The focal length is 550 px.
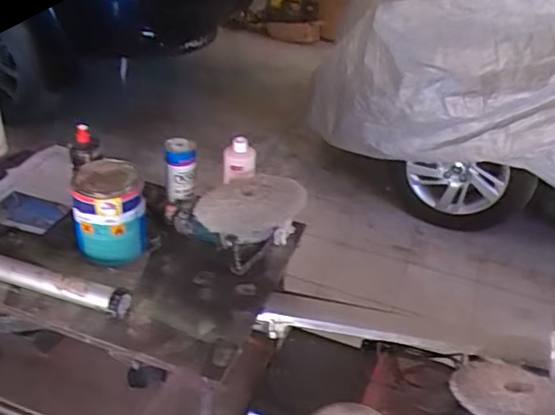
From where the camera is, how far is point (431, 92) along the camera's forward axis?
2298mm

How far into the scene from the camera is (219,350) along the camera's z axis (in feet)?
3.784

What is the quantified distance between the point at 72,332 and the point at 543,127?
1998 mm

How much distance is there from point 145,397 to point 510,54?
1942 mm

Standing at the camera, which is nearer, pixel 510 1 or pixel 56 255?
pixel 56 255

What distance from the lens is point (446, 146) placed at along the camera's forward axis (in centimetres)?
245.3

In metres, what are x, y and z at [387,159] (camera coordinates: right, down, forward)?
(0.538, -0.235, 2.671)

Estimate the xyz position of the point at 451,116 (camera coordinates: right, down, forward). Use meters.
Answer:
(0.755, -0.397, 2.365)

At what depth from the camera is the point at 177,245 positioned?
1491 millimetres

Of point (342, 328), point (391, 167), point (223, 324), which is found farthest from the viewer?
point (391, 167)

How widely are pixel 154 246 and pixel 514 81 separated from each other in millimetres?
1611

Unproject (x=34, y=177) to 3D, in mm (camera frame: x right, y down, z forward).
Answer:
(-753, -95, 1690)

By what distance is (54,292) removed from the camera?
124.7 centimetres

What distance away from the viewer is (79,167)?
140.8cm

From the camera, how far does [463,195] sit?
109.21 inches

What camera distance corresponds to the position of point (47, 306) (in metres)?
1.239

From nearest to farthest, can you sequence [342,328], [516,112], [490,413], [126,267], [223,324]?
1. [490,413]
2. [223,324]
3. [126,267]
4. [342,328]
5. [516,112]

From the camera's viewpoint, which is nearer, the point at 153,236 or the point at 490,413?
the point at 490,413

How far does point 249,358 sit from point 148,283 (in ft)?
1.899

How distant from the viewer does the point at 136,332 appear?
3.954 feet

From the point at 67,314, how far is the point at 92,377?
0.548 metres

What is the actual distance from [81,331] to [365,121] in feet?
5.520
